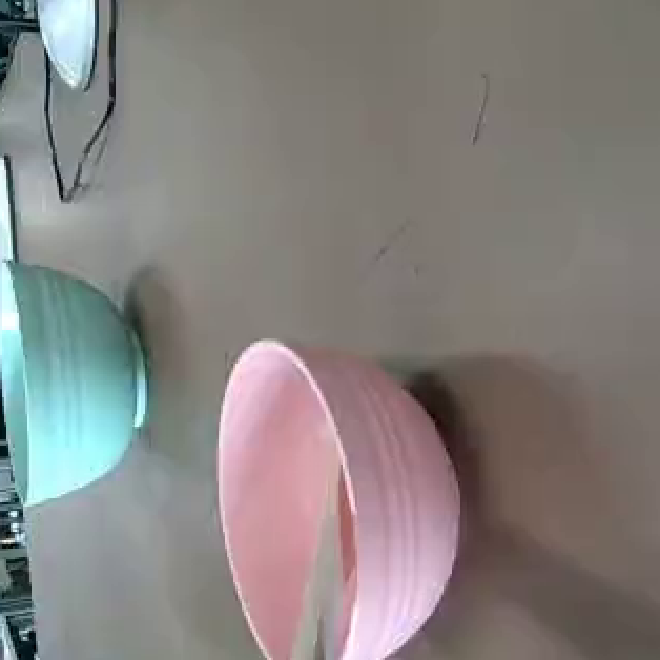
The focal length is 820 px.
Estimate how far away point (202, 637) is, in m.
0.586
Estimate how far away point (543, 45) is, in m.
0.225
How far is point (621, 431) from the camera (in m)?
0.212
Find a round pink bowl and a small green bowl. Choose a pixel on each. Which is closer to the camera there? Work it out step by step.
Round pink bowl: pixel (263, 503), depth ≈ 32.8 cm
Small green bowl: pixel (72, 360), depth ≈ 59.2 cm
Depths: 32.8 < 59.2
Answer: round pink bowl
